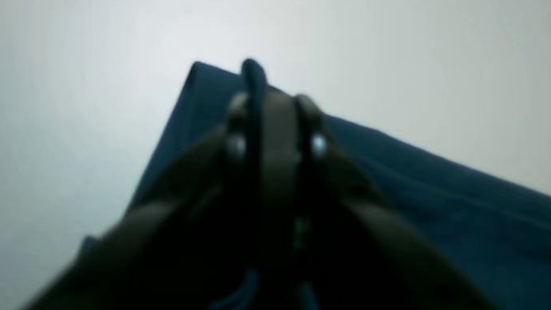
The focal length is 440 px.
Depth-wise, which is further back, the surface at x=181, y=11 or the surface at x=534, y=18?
The surface at x=534, y=18

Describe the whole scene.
A piece of dark blue, fabric-like material lies crumpled on a plain, pale surface. A dark, blurry shape covers the middle of the view, and the whole picture is soft and out of focus.

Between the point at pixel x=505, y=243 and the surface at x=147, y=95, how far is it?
5.1 inches

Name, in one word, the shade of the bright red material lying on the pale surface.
Blue

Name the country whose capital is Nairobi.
Kenya

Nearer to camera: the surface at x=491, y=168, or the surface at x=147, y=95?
The surface at x=147, y=95

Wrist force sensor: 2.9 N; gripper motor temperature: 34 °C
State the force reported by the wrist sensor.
2.9 N

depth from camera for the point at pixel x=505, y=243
6.0 inches

